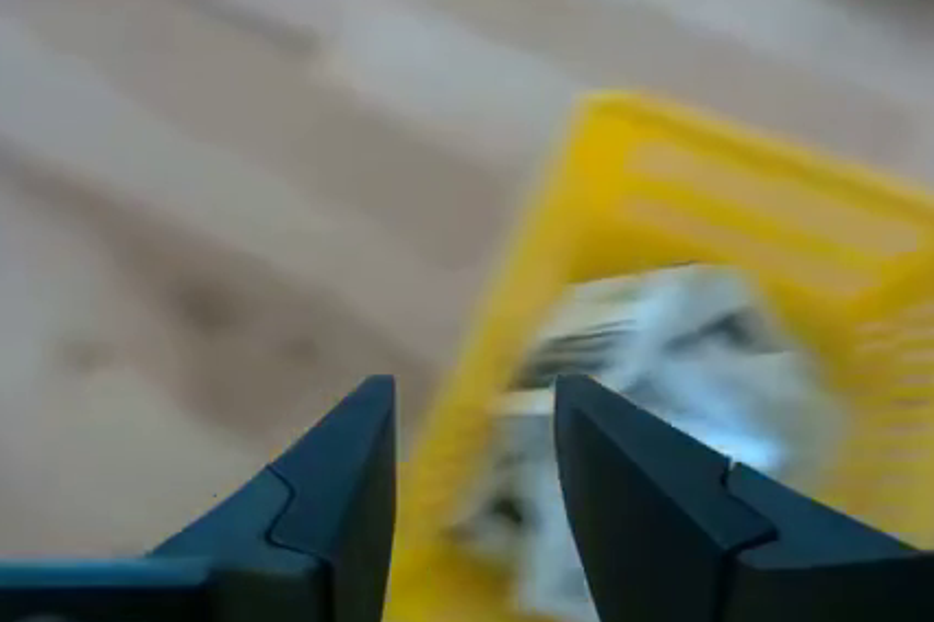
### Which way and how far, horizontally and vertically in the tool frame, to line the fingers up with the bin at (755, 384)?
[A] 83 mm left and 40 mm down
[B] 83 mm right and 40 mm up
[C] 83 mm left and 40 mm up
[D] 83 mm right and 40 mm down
[D] 83 mm right and 40 mm down

